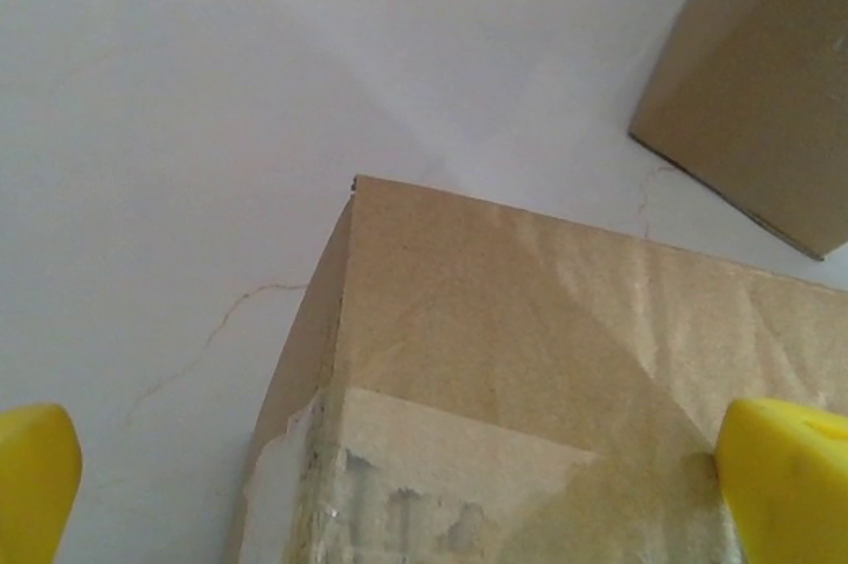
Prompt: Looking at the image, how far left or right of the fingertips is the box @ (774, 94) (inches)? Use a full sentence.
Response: Measured left/right from the fingertips, the box @ (774, 94) sits 7.6 inches to the right.

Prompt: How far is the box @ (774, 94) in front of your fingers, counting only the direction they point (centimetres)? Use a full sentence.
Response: Depth-wise, along the approach, the box @ (774, 94) lies in front of the fingers by 24.2 centimetres.

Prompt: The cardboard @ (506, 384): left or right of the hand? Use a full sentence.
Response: Compared with the jaws, the cardboard @ (506, 384) is off to the right.

